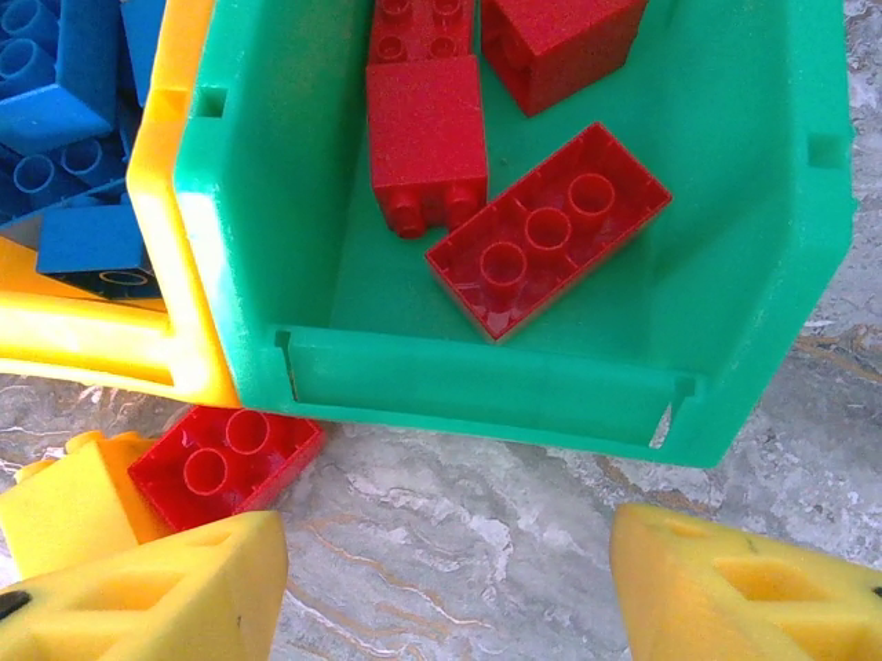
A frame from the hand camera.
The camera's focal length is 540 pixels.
**Question:** Which side of the loose red lego @ (228, 466) do I nudge, left or right, so it ends up farther from the middle of the image?
**Answer:** Right

**Question:** Is pulling the loose yellow lego @ (68, 503) to the left in the photo a way to move it away from the loose red lego @ (228, 466)?
**Answer:** Yes

**Question:** Compared with the left side of the image, does the right side show less or more of the loose yellow lego @ (68, 503)?
**Answer:** Less

